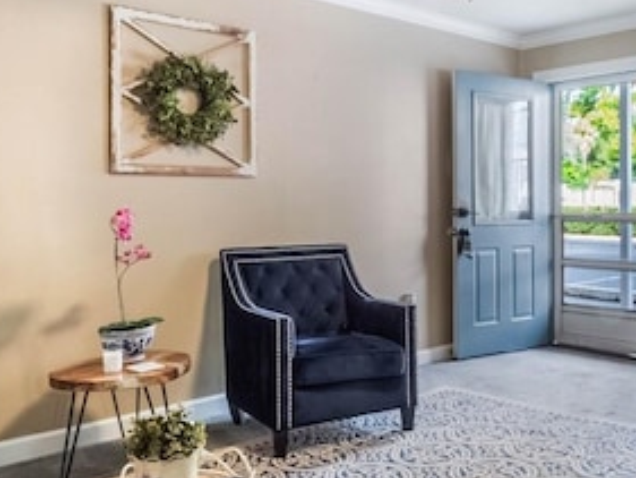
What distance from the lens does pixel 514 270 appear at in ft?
16.7

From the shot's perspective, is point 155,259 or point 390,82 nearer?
point 155,259

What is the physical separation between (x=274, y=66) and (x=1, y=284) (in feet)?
5.92

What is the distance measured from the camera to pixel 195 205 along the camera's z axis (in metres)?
3.83

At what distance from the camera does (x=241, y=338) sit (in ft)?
11.7

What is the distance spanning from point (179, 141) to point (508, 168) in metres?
2.46

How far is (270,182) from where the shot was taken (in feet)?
13.4

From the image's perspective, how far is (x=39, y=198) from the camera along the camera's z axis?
3352 millimetres

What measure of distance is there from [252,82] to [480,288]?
2143mm

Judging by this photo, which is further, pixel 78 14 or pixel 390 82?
pixel 390 82

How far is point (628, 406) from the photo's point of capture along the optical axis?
373 centimetres

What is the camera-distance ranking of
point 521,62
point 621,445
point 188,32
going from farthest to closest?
point 521,62 > point 188,32 > point 621,445

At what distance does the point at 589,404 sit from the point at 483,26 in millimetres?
2823

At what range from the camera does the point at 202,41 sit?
149 inches

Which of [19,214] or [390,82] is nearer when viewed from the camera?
[19,214]

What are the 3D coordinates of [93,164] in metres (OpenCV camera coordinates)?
(-1.04, -0.36, 3.49)

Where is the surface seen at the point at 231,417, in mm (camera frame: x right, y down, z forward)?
(-426, 919, 3848)

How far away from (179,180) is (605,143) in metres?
3.15

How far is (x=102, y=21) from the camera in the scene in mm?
3478

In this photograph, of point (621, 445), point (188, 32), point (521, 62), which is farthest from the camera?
point (521, 62)

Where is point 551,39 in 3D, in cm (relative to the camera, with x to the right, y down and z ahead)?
(180, -154, 523)

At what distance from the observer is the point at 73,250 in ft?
11.3

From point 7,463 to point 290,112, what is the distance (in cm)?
223
